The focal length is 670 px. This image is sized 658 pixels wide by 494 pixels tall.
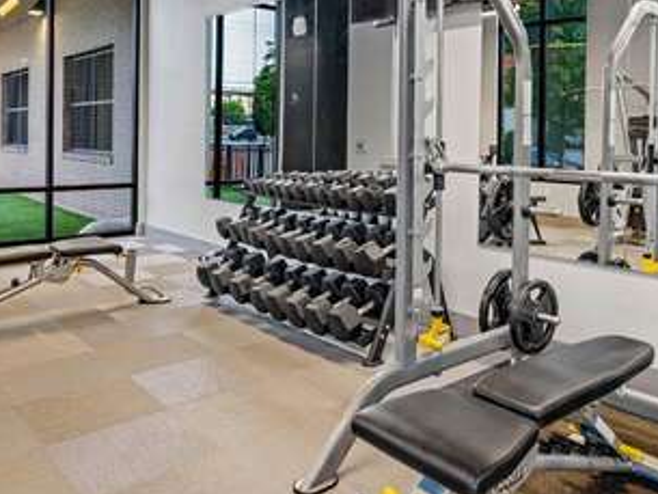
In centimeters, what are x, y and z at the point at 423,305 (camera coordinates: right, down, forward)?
(37, 22, 253)

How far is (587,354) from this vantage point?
1823 mm

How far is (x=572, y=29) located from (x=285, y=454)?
2.33m

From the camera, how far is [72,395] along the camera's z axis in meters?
3.15

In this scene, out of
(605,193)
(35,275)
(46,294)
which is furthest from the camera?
(46,294)

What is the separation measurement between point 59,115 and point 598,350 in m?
6.88

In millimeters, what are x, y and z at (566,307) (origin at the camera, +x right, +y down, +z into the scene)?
(1115, 287, 3033)

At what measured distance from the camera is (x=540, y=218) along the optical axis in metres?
3.17

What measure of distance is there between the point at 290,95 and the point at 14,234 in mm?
4513

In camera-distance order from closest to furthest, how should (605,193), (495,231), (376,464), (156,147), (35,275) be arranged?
(376,464) < (605,193) < (495,231) < (35,275) < (156,147)

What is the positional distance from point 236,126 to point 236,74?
1.48 ft

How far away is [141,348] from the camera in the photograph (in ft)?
12.4

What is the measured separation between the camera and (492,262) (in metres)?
3.49

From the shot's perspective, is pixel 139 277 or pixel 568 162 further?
pixel 139 277

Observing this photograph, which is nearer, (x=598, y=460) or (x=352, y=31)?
(x=598, y=460)

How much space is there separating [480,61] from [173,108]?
4.12 metres

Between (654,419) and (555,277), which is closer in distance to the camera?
(654,419)

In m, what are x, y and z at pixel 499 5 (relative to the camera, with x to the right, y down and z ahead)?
(0.63, -0.90, 2.34)

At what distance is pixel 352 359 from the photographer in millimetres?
3446

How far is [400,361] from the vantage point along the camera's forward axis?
223 cm

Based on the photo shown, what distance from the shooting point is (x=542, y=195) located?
328 centimetres

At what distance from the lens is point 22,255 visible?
4186mm

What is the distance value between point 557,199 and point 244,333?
1.89 meters
